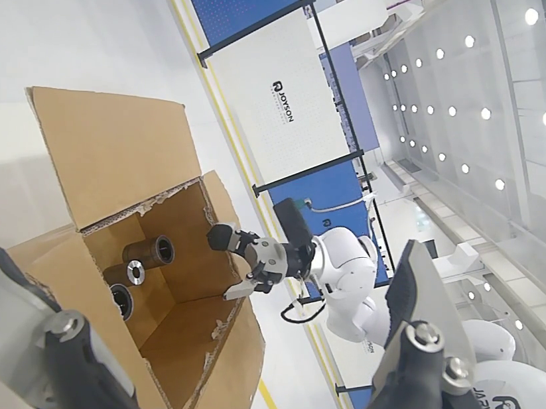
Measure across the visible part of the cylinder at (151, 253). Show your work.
Physical span ≈ 8.3 cm
Endpoints: (124, 261), (173, 247)
Span in pixels = sqrt((173 - 124)^2 + (261 - 247)^2) = 51 px
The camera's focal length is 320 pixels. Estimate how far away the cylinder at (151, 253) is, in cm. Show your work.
Depth = focal length * physical span / span in pixels = 320 * 8.3 / 51 = 52.1 cm
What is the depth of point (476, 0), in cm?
515.1
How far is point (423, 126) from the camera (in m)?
7.676
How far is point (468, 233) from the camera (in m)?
6.906
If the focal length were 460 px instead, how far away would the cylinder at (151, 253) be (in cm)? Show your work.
Depth = focal length * physical span / span in pixels = 460 * 8.3 / 51 = 74.9 cm
